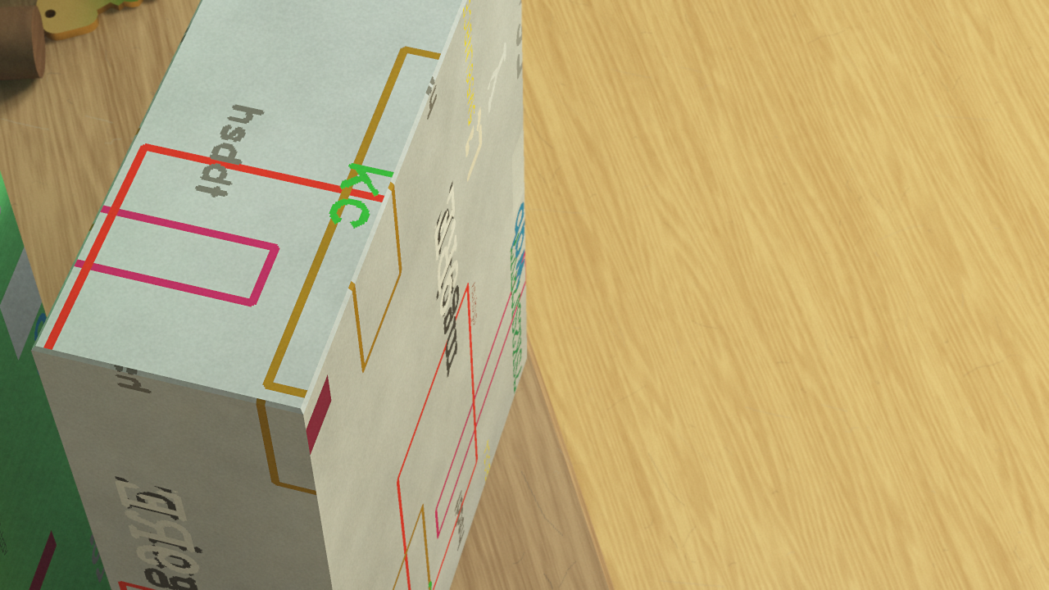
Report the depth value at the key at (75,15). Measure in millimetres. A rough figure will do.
799 mm.
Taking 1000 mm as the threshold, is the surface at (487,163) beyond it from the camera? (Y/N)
N.
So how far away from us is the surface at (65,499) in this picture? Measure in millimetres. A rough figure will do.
597 mm.
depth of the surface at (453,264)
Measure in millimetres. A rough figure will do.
572 mm.
